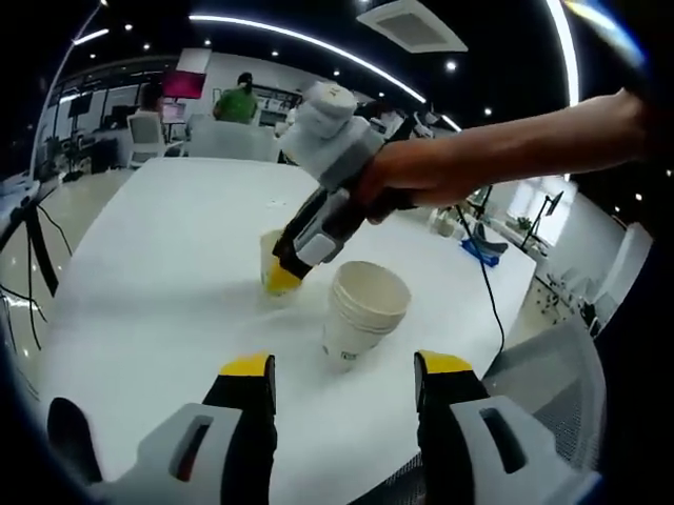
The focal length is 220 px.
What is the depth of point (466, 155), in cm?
14.0
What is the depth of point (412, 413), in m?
0.19
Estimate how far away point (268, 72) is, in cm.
344.2
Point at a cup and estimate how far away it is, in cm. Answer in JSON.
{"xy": [369, 299], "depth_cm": 23.0}
